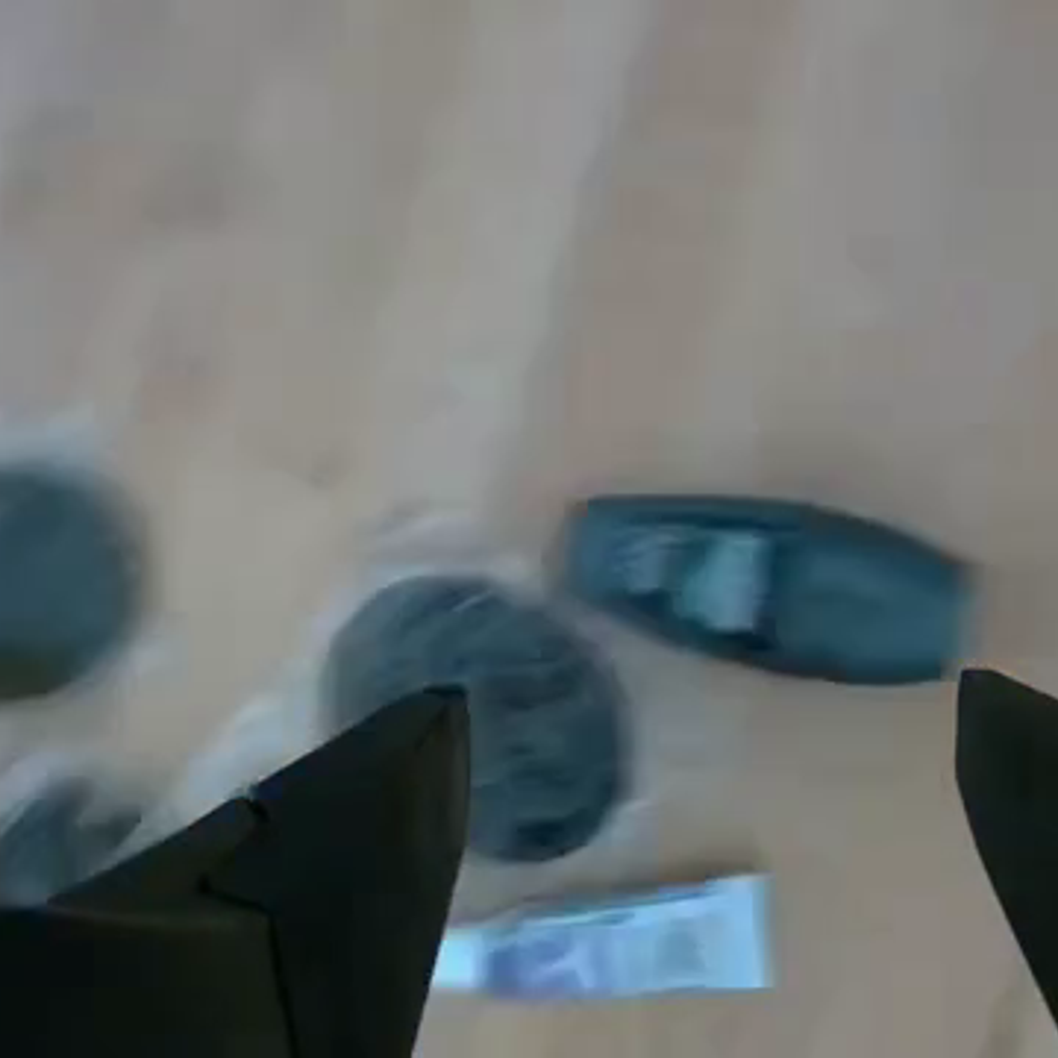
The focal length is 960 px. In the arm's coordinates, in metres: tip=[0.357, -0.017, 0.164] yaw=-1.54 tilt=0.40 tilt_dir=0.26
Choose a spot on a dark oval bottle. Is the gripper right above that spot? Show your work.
Dark oval bottle: at (765, 589)
Spot straight below the gripper: (711, 633)
Gap right in the image ≈ 0.013 m
Gap up in the image ≈ 0.012 m
Image right, in the arm's axes = (cos(yaw), sin(yaw)) = (cos(-1.54), sin(-1.54)) = (0.031, -1.000)
Image up, in the arm's axes = (-sin(yaw), cos(yaw)) = (1.000, 0.031)
Move = gap right × image right + gap up × image up = 0.013 × (0.031, -1.000) + 0.012 × (1.000, 0.031) = (0.012, -0.013) m
Goal = tip + move = (0.357, -0.017) + (0.012, -0.013) = (0.369, -0.030) m
Distance to move = √(0.012² + (-0.013)²) = 0.018 m
Lined up (within 0.02 m)? 0.018 < 0.02, so yes
